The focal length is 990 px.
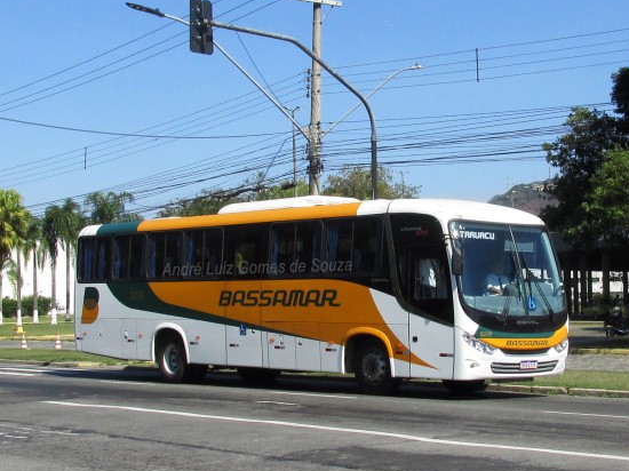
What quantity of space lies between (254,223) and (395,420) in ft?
25.0

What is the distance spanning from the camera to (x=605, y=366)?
80.9 feet

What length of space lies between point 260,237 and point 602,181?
465 inches

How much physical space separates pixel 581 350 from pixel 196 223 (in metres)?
13.3

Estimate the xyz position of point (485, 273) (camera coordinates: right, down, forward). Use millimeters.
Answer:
(2944, 660, 16981)

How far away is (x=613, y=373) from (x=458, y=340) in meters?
6.40

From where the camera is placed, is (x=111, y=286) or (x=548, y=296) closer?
(x=548, y=296)

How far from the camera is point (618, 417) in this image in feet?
45.9

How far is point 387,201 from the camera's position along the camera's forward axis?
1826 centimetres

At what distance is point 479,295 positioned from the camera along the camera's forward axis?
1684 centimetres

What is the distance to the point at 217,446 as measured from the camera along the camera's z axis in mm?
11641

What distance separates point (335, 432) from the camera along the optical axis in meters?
12.6

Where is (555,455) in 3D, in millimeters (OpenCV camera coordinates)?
(2549, 2331, 10408)

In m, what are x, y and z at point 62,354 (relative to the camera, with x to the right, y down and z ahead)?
(-8.52, 4.04, 33.49)

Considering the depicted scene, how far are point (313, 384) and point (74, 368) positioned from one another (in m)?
10.0

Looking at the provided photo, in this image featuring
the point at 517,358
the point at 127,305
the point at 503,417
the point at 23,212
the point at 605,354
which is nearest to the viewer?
the point at 503,417

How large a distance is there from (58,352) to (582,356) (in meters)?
18.2

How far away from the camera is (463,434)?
40.2ft

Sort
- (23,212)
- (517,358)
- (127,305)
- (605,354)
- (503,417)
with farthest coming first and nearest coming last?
(23,212) → (605,354) → (127,305) → (517,358) → (503,417)

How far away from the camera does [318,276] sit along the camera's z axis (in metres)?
19.1

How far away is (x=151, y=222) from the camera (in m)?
23.1

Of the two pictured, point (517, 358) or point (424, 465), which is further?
point (517, 358)

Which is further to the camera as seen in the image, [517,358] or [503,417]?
[517,358]
